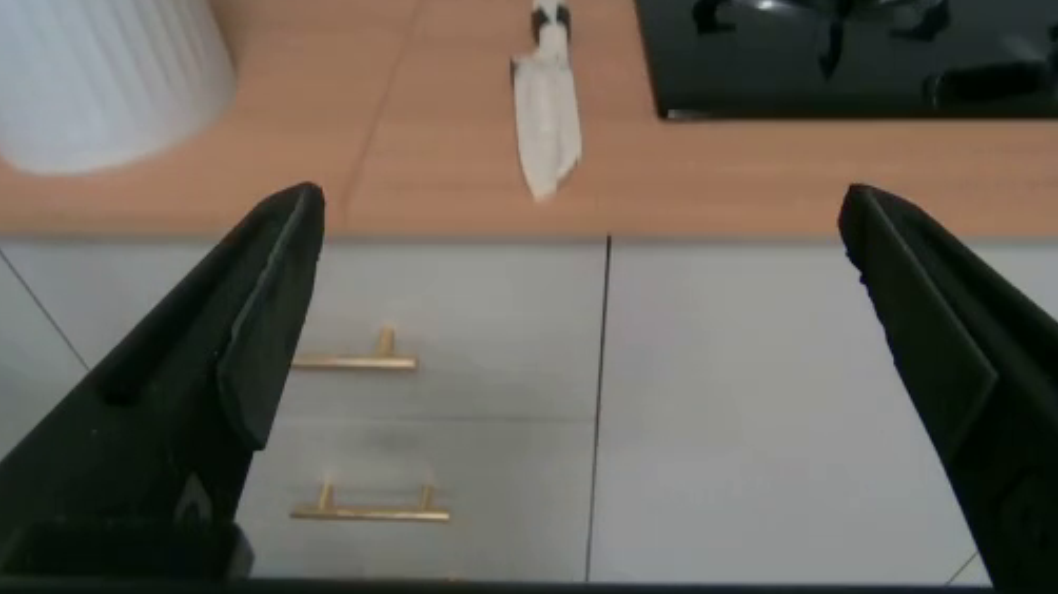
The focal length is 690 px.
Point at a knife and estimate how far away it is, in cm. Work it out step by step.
Pixel: (544, 104)
Opposite edges: (512, 95), (573, 89)
Span in pixels = sqrt((573 - 512)^2 + (95 - 89)^2) = 61 px
Real span ≈ 4.1 cm
Distance from the camera = focal length * real span / span in pixels = 690 * 4.1 / 61 = 46.4 cm
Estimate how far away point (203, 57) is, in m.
0.459
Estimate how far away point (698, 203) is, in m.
0.393
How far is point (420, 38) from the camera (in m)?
0.527
